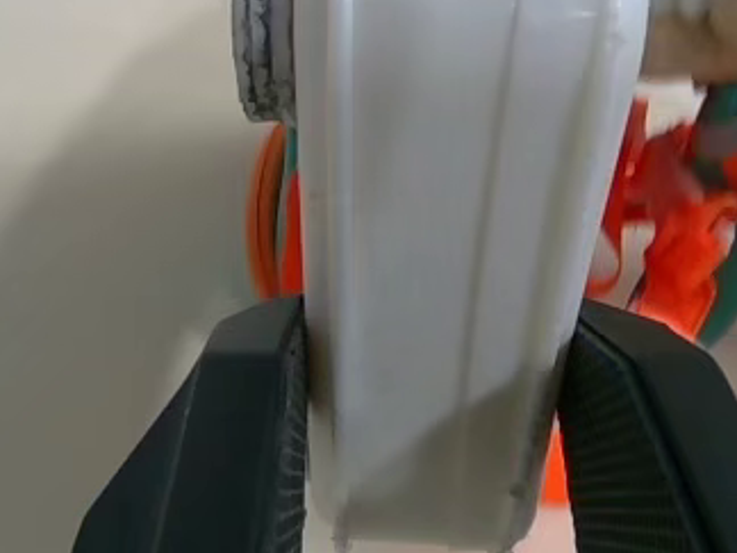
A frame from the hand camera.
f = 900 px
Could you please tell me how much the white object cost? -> Sorry, I can't tell its price from the photo.
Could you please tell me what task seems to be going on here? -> The gripper seems to be holding or picking up a white object.
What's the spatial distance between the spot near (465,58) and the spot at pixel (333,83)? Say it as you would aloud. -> one centimetre
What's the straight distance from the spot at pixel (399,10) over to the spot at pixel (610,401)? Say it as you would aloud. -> four centimetres
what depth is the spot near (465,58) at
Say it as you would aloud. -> eight centimetres
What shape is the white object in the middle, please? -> It looks like a long rectangular block with slightly rounded edges.
